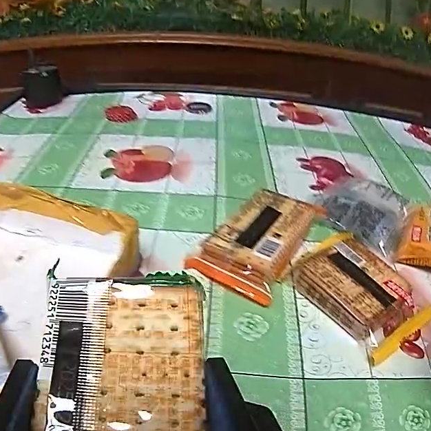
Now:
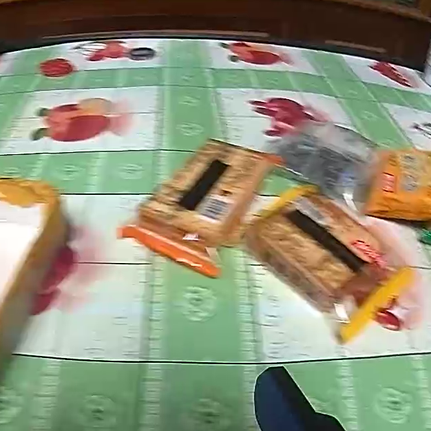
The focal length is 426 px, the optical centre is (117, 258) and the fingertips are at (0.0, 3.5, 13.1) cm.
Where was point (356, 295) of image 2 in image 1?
[386, 327]
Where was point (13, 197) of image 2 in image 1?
[91, 225]
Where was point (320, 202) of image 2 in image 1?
[357, 248]
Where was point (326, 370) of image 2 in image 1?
[358, 387]
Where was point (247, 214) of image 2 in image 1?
[294, 255]
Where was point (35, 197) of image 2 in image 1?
[114, 225]
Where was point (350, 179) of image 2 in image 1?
[384, 229]
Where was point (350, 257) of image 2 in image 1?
[382, 294]
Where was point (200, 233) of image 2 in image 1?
[255, 267]
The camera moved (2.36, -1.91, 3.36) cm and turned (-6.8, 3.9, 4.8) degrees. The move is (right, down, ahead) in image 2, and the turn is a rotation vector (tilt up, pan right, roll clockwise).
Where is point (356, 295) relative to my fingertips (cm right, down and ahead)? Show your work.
In image 1: (386, 327)
Lens distortion: too large to triangulate
Depth ≈ 20.9 cm
Right of the camera ≈ 13.2 cm
Down from the camera ≈ 2.1 cm
Offset = (right, down, depth) - fingertips = (13.2, 2.1, 20.9) - (0.0, 3.5, 13.1) = (13.2, -1.4, 7.8) cm
Between the fingers? no
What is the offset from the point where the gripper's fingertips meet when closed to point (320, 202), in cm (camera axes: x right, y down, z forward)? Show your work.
In image 1: (357, 248)
Lens distortion: significant, but it mostly cancels in the depth
With the camera's turn undone = (357, 248) rotated by (6.8, -3.9, -4.8) degrees = (319, 180)
Parallax in y = 180 - 202 = -22 px
Pixels from centre = 180 - 258 = -78 px
Depth = (focal length · move down - pixels from centre · move ahead) / parallax = (426 · (-1.91) - (-78) · 3.36) / (-22) = (-813.66 - (-262.08)) / (-22) = -551.58 / (-22) = 25.1 cm
Right of the camera ≈ 13.1 cm
Down from the camera ≈ -3.6 cm
Offset = (right, down, depth) - fingertips = (13.1, -3.6, 25.1) - (0.0, 3.5, 13.1) = (13.1, -7.1, 12.0) cm
Between the fingers? no
